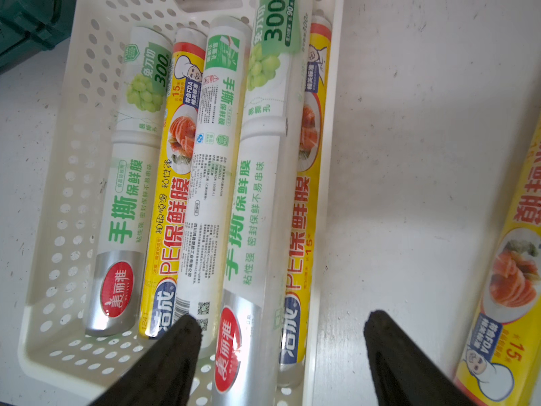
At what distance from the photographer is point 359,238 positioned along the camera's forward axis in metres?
0.223

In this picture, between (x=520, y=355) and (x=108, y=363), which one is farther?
(x=108, y=363)

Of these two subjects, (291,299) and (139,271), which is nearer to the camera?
(291,299)

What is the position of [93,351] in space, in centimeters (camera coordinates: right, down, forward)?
(-16.9, 13.1, 22.2)

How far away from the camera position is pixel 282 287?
0.169 metres

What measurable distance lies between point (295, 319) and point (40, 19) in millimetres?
462

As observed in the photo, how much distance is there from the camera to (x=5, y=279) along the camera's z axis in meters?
0.325

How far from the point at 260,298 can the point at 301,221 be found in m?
0.068

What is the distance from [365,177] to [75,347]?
0.322 m

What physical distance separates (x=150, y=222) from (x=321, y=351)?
0.704ft

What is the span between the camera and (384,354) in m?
0.081

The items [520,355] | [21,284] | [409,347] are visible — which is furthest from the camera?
[21,284]

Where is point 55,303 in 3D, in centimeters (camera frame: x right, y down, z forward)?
(-20.7, 9.0, 22.4)

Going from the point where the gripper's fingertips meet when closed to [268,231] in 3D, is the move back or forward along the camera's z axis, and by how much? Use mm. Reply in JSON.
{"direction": "forward", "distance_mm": 67}

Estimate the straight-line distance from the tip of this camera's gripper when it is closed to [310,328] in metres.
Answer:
0.070

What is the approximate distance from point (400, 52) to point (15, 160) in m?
0.525

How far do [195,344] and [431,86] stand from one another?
0.276 metres

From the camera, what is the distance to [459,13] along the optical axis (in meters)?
0.217

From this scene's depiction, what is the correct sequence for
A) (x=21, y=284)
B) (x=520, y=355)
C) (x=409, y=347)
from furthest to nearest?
(x=21, y=284), (x=520, y=355), (x=409, y=347)

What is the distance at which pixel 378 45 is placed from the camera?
0.233 m

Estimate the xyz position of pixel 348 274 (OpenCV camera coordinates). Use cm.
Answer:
(7.7, 6.5, 22.3)

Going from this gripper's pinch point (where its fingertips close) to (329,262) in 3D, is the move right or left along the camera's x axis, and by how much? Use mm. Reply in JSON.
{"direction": "right", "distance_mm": 57}

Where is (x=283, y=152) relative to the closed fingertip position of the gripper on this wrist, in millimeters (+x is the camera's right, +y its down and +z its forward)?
(7, -84, 72)

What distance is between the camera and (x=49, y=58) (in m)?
0.344

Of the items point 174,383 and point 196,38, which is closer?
point 174,383

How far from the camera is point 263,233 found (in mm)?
162

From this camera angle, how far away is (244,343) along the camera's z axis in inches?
6.28
